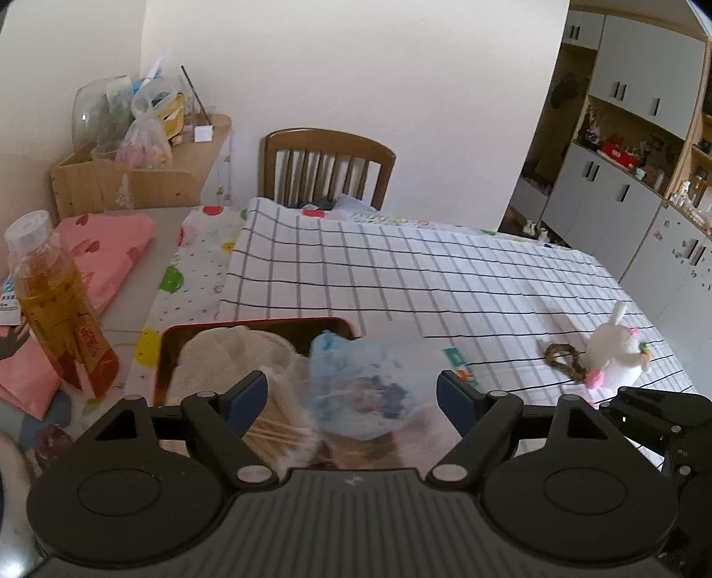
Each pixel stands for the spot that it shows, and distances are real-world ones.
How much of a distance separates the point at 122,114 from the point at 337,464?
742 millimetres

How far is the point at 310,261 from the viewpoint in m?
0.492

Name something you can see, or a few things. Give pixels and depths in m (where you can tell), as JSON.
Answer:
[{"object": "checked cloth", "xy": [401, 276], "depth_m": 0.510}, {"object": "brown hair tie", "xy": [563, 360]}, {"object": "toy rabbit", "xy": [619, 351], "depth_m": 0.364}]

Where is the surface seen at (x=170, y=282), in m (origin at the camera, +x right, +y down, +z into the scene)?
(-0.247, -0.019, 0.403)

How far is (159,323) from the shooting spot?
34.8cm

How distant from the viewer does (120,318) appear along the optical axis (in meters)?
0.340

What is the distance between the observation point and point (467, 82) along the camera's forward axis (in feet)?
3.496

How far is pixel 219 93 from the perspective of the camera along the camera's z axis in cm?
92.9

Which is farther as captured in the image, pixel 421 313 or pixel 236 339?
pixel 421 313

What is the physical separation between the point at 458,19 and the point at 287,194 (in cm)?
97.7

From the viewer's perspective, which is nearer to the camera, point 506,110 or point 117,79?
point 117,79

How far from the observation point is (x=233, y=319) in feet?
1.235

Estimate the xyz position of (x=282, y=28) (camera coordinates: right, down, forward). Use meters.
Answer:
(-0.236, -0.898, 0.826)

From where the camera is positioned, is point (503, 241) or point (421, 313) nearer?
point (421, 313)

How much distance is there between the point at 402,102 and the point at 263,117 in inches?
20.35

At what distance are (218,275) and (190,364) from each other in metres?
0.217

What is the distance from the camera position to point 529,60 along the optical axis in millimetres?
1006

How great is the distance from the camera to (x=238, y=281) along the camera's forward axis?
42.3cm
